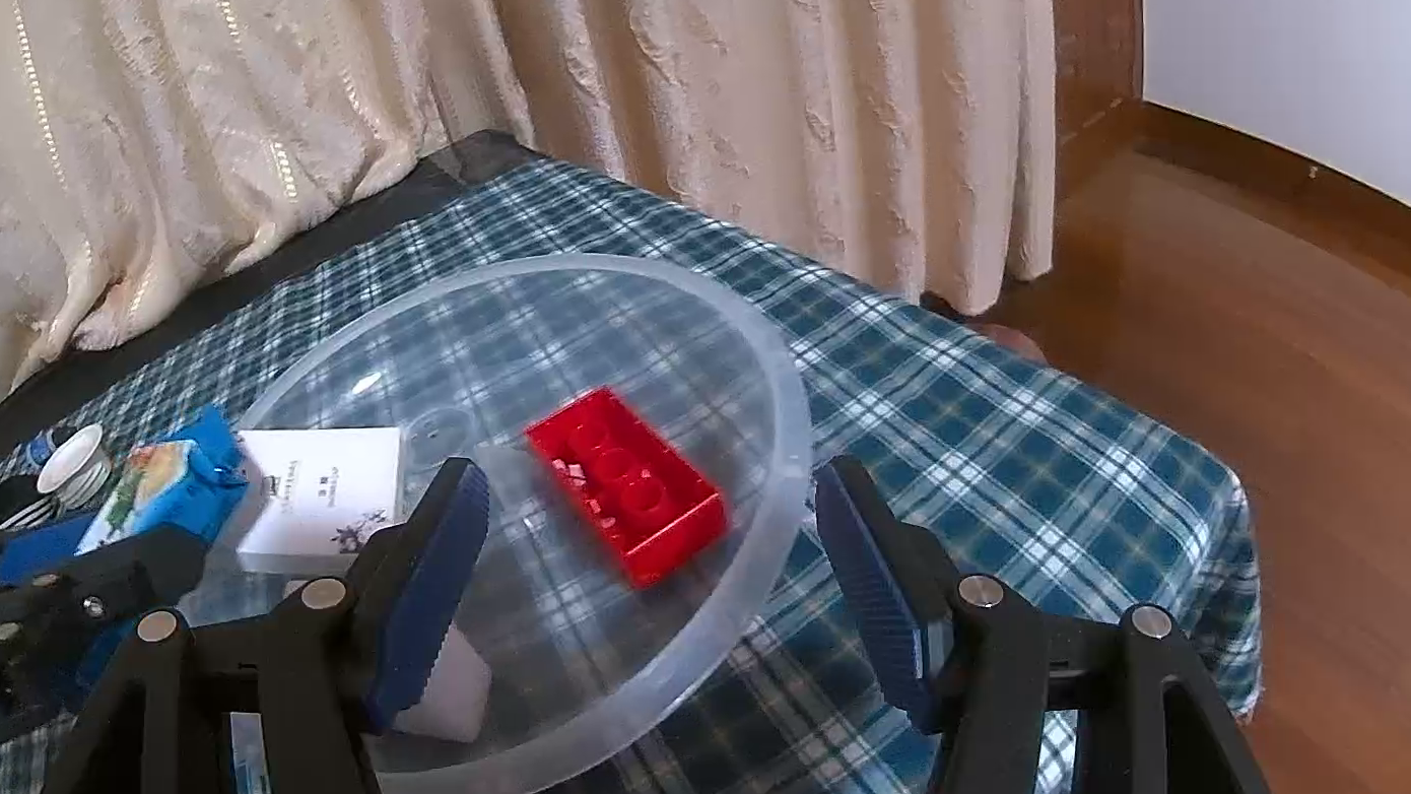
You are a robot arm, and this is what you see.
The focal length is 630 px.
Q1. When the packet at (165, 484) is dragged toward the photo's centre, which side of it leads, left or right?
A1. Right.

Q2. To make the packet at (165, 484) bump the red brick at (627, 494) by a sideways shove, should the shove go leftward or rightward, as the camera sees it?
A2. Rightward.

